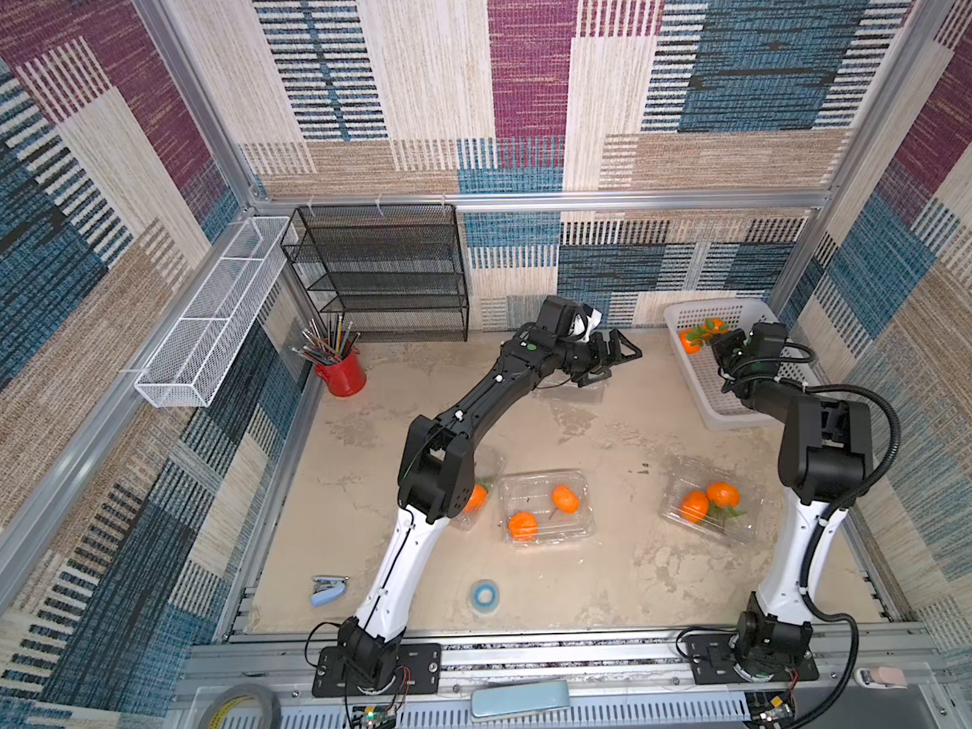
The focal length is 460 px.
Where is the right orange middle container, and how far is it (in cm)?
(562, 496), 88.8 cm
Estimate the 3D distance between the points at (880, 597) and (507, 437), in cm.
77.5
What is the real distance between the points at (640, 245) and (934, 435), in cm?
65.5
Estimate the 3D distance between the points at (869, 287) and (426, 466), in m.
0.883
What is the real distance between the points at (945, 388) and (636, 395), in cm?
53.0
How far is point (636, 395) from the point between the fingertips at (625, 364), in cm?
17.9
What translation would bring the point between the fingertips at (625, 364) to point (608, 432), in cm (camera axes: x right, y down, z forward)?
-1.2, 15.1, 12.3
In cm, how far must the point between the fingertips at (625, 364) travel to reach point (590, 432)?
20.1
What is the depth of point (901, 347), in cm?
81.1
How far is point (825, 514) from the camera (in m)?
0.599
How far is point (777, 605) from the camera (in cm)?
64.9
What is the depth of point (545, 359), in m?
0.747
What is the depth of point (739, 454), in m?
1.003
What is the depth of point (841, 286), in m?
0.961
